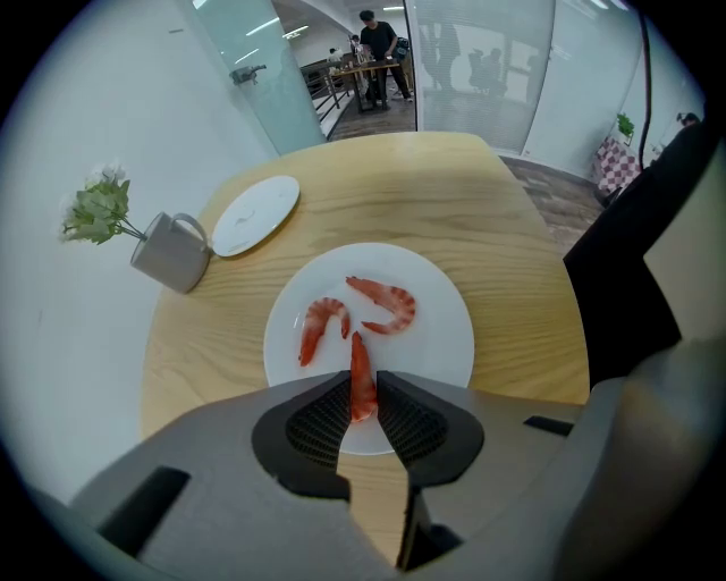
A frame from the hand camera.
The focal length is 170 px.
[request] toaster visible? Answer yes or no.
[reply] no
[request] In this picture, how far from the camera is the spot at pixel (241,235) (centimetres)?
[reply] about 18.6 centimetres
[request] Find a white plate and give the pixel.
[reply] (448,342)
